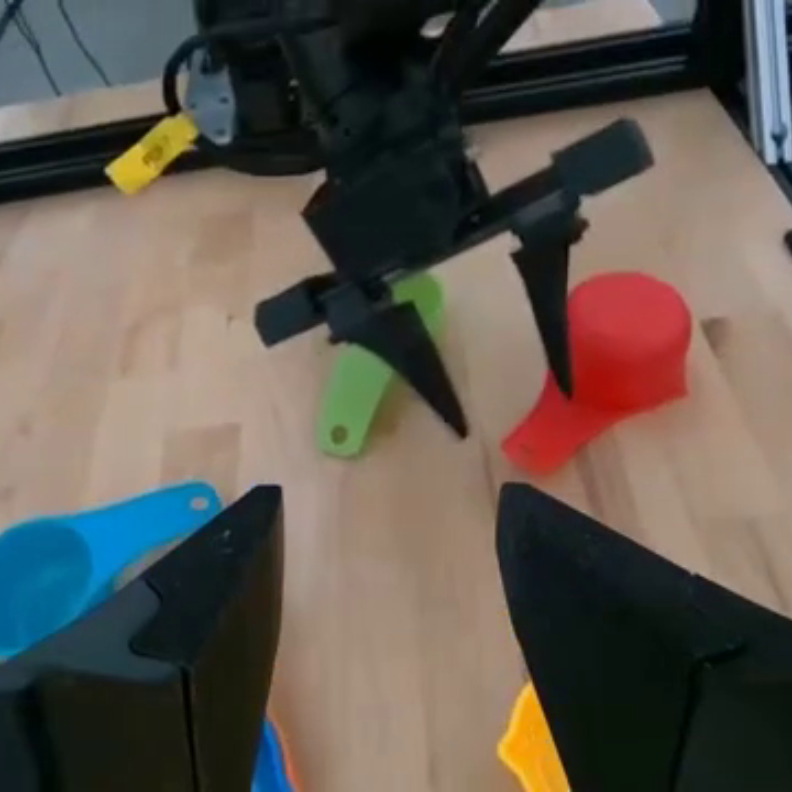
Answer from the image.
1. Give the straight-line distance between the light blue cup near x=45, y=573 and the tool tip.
32.4 centimetres
